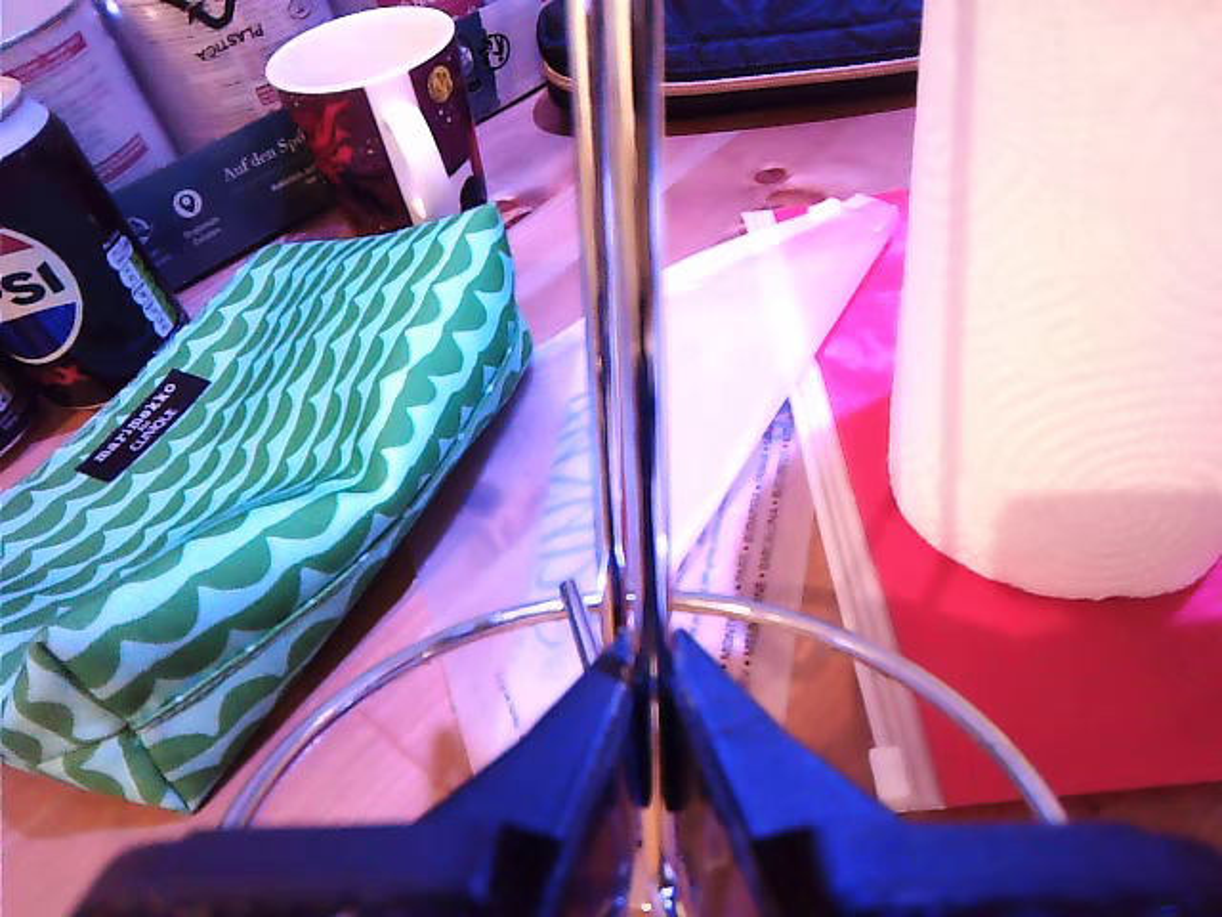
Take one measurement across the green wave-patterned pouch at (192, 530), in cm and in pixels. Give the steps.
Actual size ~ 20.6 cm
Edges: (13, 766), (428, 222)
Size in the image = sqrt((428 - 13)**2 + (766 - 222)**2) = 684 px
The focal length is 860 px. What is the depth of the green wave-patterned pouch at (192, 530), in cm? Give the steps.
Depth = focal length * actual size / size in the image = 860 * 20.6 / 684 = 25.9 cm
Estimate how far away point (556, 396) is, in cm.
31.5
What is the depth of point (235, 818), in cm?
22.3
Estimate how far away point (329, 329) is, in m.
0.301
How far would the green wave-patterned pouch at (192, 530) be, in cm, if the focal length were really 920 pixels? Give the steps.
Depth = focal length * actual size / size in the image = 920 * 20.6 / 684 = 27.7 cm
